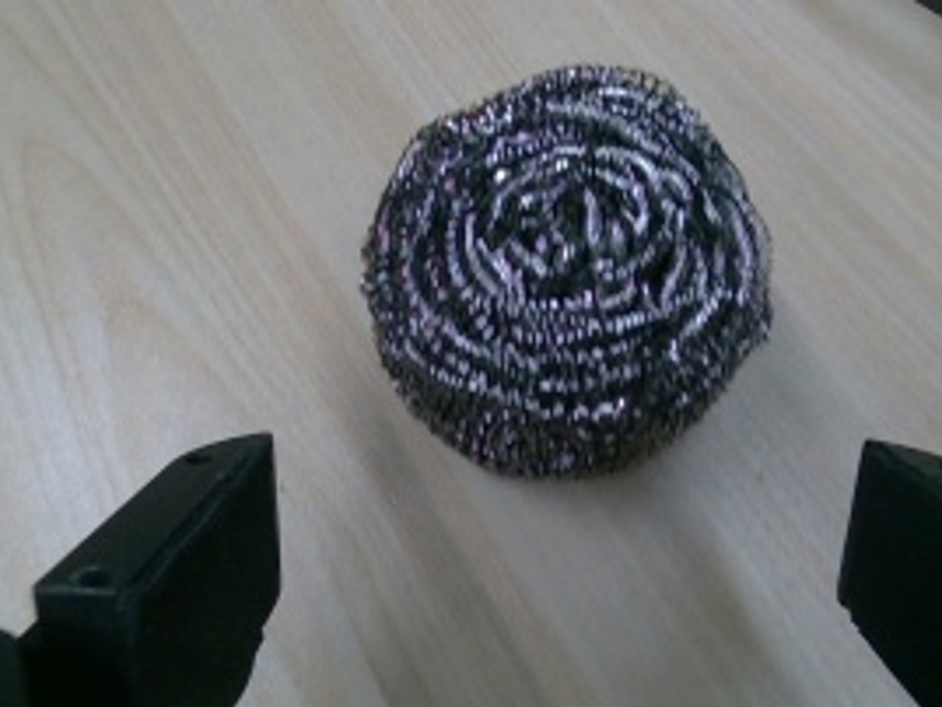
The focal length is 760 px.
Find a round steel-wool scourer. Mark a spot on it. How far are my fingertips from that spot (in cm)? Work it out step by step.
Where the fingertips would meet: at (545, 463), depth ≈ 11.2 cm
Round steel-wool scourer: at (565, 250), depth ≈ 10.1 cm
Forward = object depth − fingertip depth = 10.1 − 11.2 = -1.1 cm
Right of the fingertips ≈ 0.2 cm
Down from the fingertips ≈ -2.9 cm
Straight-line distance = √(forward² + right² + down²) = √((-1.1)² + 0.2² + (-2.9)²) = 3.1 cm
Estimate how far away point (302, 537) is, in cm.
13.0
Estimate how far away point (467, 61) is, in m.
0.158
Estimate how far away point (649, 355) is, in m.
0.100
